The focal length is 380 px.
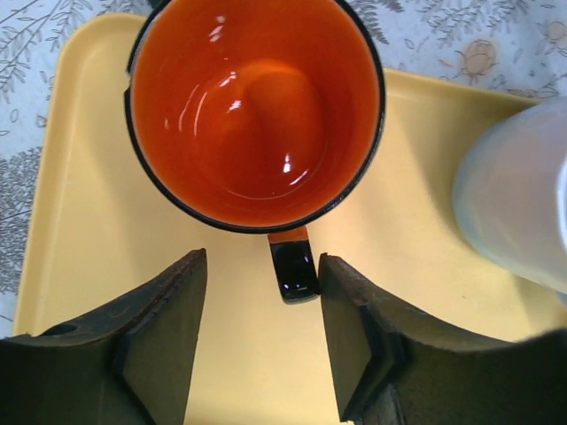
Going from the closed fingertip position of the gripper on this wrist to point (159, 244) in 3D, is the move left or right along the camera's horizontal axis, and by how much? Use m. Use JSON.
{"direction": "left", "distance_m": 0.062}

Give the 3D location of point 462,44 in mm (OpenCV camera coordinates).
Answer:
(99, -93, 215)

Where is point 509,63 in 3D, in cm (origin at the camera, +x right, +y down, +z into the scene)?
(12.6, -8.3, 21.6)

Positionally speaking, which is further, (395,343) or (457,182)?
(457,182)

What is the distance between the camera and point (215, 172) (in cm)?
16.5

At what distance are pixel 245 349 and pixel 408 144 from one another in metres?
0.15

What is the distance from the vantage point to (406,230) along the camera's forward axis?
217 mm

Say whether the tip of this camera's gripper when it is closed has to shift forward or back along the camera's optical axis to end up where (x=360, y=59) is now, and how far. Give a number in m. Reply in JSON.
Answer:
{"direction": "back", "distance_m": 0.023}

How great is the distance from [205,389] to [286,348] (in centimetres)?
5.3

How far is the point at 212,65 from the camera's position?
15.1 centimetres

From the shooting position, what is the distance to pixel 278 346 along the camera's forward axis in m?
0.22

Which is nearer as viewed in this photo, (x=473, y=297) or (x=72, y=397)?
(x=72, y=397)

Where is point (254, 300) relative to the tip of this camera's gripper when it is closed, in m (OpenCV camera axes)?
(-0.008, 0.030, 0.067)

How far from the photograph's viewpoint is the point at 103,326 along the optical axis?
0.240ft

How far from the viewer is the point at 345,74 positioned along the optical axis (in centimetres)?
13.7

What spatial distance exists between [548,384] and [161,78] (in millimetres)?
134

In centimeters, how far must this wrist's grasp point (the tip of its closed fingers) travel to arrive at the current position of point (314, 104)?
7.0

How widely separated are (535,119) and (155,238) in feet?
0.62

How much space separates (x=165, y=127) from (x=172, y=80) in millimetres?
17

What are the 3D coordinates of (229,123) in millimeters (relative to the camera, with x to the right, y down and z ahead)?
(-23, -39, 165)

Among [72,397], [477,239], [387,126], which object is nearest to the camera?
[72,397]

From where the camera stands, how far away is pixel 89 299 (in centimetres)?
21.2

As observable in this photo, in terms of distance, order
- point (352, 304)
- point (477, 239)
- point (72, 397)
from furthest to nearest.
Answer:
point (477, 239) > point (352, 304) > point (72, 397)

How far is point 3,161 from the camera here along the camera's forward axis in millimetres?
209

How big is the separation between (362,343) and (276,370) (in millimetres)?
153

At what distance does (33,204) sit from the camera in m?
0.20

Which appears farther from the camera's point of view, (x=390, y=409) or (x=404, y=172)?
(x=404, y=172)
